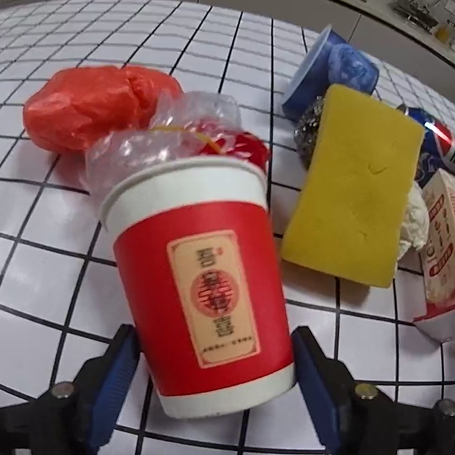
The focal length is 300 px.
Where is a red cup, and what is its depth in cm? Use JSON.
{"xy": [188, 226], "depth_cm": 9.4}
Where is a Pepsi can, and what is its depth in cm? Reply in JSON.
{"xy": [443, 149], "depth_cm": 16.4}
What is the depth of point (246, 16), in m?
0.335
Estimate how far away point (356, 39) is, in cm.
109.4
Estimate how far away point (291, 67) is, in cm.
27.3
